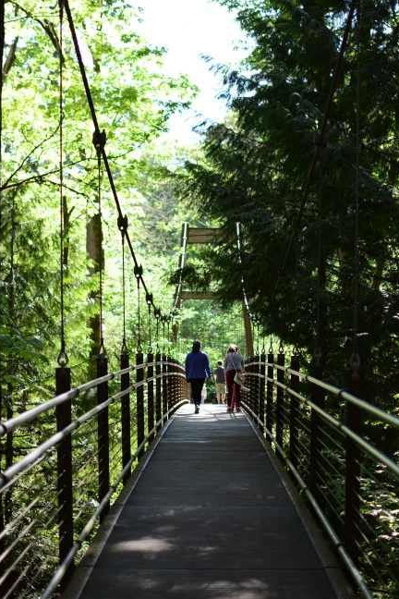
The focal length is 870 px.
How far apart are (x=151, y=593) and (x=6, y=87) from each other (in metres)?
11.6

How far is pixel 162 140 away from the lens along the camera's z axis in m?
19.0

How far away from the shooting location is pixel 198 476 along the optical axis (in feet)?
20.9

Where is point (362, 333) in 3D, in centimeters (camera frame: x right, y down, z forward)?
(171, 35, 913)

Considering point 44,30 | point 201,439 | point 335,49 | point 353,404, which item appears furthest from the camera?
point 44,30

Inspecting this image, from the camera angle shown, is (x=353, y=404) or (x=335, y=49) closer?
(x=353, y=404)

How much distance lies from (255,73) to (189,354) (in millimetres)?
4346

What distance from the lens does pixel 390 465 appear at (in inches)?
108

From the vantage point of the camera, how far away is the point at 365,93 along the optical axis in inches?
376

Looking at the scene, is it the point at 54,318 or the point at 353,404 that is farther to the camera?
the point at 54,318

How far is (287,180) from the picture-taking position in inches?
458

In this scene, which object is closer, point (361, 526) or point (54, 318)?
point (361, 526)

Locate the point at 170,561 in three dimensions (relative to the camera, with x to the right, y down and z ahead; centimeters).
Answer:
(-13, 120, 402)

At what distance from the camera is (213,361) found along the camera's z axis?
42.8 m

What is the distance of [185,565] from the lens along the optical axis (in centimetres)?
395

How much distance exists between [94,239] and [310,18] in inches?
304

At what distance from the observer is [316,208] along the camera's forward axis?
1169cm

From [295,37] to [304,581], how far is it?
8.45 m

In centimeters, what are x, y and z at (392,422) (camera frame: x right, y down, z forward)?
(60, 38, 271)

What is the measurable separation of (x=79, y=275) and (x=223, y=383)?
28.4 feet

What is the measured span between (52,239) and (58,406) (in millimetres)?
9010

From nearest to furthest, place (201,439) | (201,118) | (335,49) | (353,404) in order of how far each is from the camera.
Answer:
(353,404) < (201,439) < (335,49) < (201,118)

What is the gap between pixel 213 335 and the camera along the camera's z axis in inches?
1690
